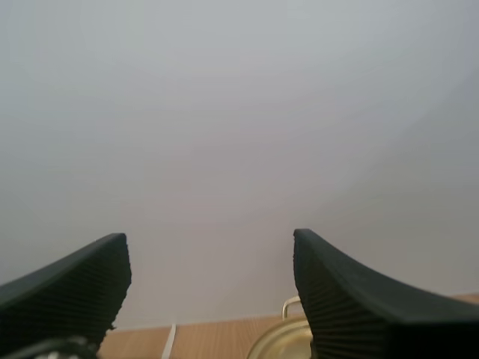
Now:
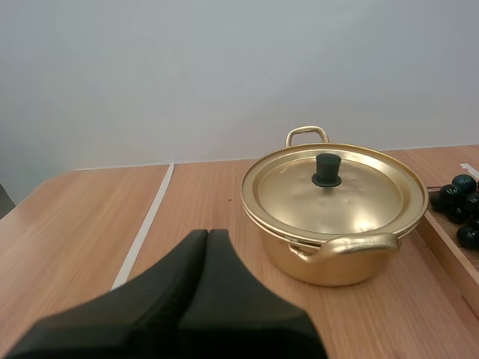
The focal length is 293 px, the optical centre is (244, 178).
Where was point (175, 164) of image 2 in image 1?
[177, 326]
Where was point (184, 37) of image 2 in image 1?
[190, 217]
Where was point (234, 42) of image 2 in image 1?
[231, 219]
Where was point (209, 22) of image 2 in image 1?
[211, 206]
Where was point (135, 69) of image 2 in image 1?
[146, 243]
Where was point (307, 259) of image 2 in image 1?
out of view
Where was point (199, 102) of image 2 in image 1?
[201, 268]
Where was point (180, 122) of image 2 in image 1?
[184, 286]
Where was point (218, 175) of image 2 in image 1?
[219, 339]
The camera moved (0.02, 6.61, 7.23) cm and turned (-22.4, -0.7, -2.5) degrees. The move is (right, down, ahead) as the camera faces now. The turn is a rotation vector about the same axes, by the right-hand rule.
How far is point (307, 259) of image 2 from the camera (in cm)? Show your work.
In image 1: out of view, so can't triangulate
Depth by eye ≈ 22.6 cm
